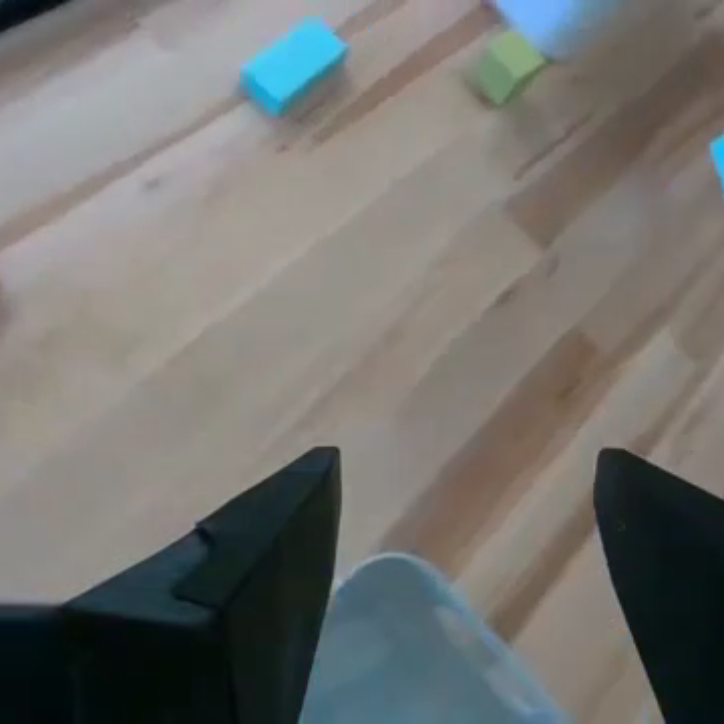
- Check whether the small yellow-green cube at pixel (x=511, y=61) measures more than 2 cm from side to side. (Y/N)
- Y
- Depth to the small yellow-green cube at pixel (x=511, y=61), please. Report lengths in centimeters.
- 40.4 cm
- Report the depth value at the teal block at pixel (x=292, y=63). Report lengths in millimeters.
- 366 mm
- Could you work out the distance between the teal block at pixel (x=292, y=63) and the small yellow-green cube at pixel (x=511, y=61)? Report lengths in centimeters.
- 13.6 cm
